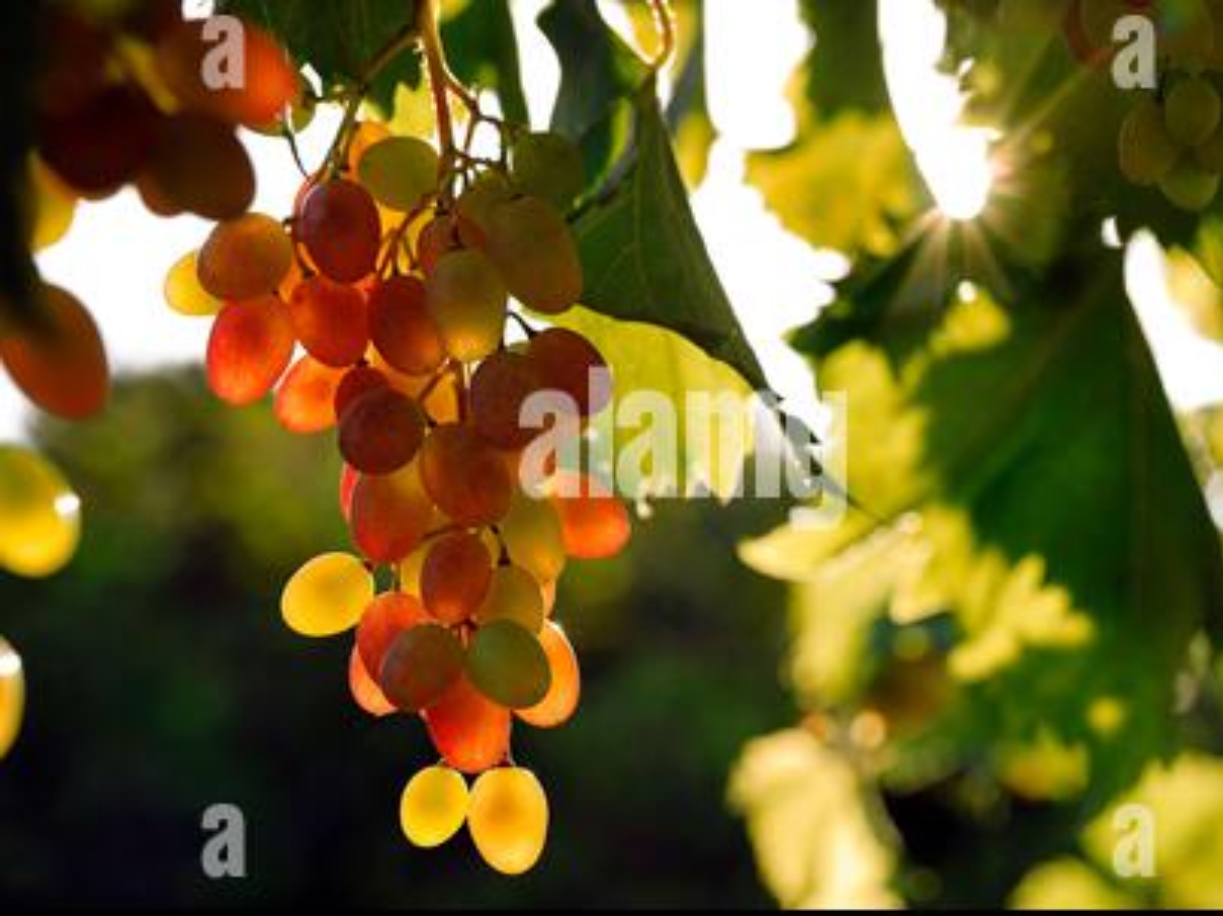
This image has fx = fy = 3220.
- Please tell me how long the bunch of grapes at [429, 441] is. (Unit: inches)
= 6.8
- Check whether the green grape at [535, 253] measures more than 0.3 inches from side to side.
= yes
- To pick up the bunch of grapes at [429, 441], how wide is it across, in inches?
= 3.4
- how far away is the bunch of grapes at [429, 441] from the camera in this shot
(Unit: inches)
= 28.6
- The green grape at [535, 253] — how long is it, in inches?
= 1.1
